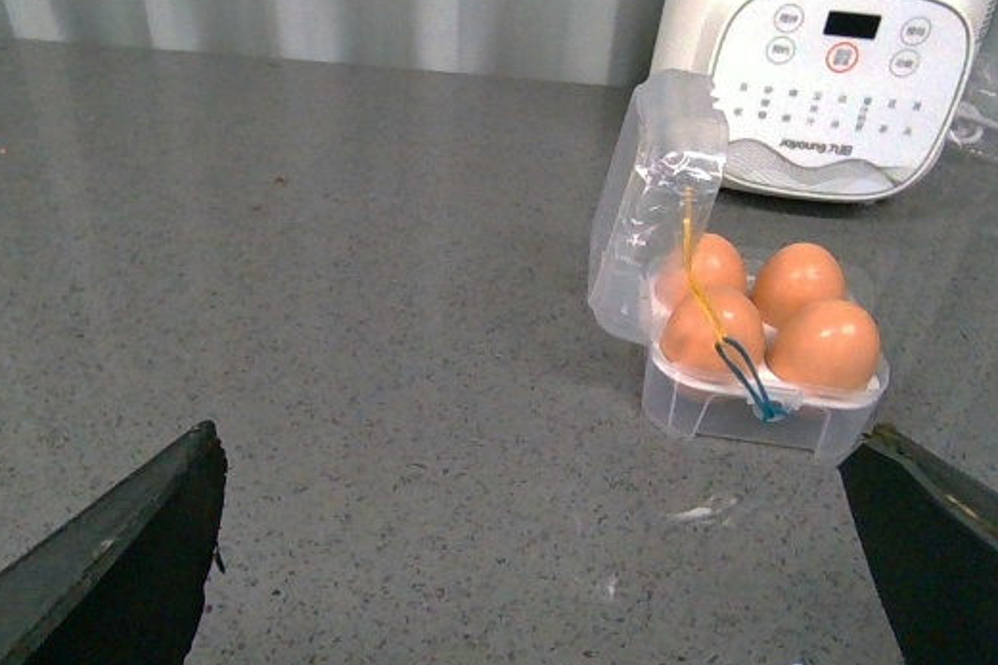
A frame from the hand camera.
I need to move sideways to line up with the egg at (826, 347), and the move is 136 mm to the right.
The approach-axis offset between the TCP and the egg at (826, 347) is 177 mm.
